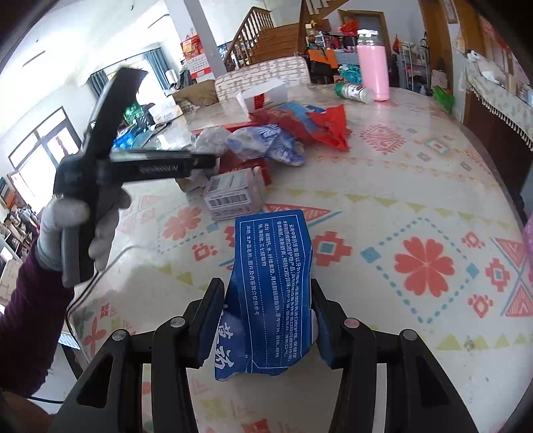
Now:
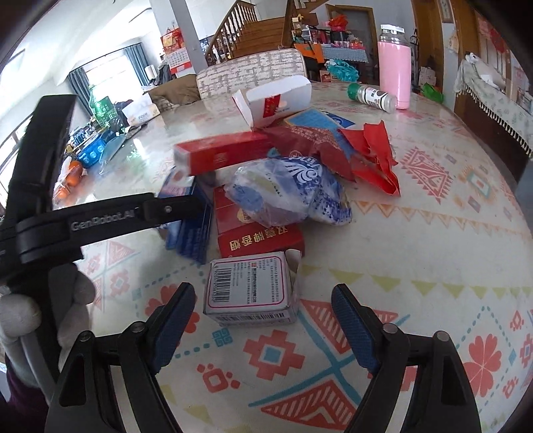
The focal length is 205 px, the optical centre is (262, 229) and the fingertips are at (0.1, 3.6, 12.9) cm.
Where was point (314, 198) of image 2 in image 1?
[274, 145]
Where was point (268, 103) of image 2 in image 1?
[257, 99]
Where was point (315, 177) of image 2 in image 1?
[274, 133]
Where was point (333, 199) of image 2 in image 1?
[290, 148]
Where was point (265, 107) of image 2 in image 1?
[255, 102]
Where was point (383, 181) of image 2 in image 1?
[333, 141]
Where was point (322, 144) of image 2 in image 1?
[283, 117]
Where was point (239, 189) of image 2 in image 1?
[230, 140]
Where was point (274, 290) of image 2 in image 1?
[241, 182]
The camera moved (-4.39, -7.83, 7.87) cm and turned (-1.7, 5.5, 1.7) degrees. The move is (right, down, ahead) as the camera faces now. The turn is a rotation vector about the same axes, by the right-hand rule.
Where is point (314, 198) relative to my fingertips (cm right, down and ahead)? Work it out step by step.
Match in image 1: (274, 145)
Lens distortion: small
Without the rotation = (274, 145) rotated by (1.7, -5.5, -1.7) degrees = (252, 138)
Disparity in x = 252 - 314 = -62 px
Pixels from centre = 252 - 262 = -10 px
Depth = (focal length * move right - pixels from centre * move ahead) / disparity = (205 * (-4.39) - (-10) * 7.87) / (-62) = (-899.95 - (-78.7)) / (-62) = -821.25 / (-62) = 13.2 cm
Right of the camera ≈ 3.5 cm
Down from the camera ≈ -2.1 cm
From the fingertips = (right, down, depth) - fingertips = (3.5, -2.1, 13.2) - (0.1, 3.6, 12.9) = (3.4, -5.7, 0.3) cm
Would the fingertips close on that exact spot? no
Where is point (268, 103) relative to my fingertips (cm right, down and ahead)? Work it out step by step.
Match in image 1: (257, 99)
Lens distortion: too large to triangulate
Estimated depth ≈ 17.2 cm
Right of the camera ≈ 0.6 cm
Down from the camera ≈ -12.3 cm
From the fingertips = (right, down, depth) - fingertips = (0.6, -12.3, 17.2) - (0.1, 3.6, 12.9) = (0.5, -15.9, 4.3) cm
Would the fingertips close on that exact spot? no
